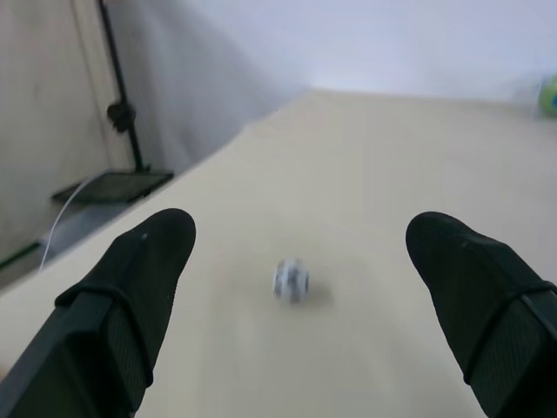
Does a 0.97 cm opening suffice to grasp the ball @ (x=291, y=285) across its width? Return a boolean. false
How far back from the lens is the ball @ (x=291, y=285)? approximately 20.5 cm
